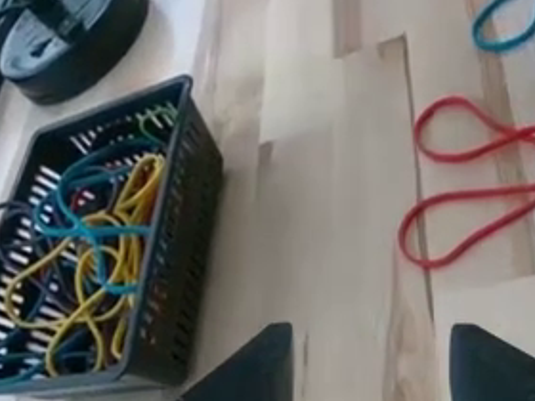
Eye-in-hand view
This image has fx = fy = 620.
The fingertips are twelve centimetres off the work surface.
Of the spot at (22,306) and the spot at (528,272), the spot at (22,306) is higher.
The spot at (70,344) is three centimetres above the work surface.
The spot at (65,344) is three centimetres above the work surface.
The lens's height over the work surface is twenty-two centimetres.
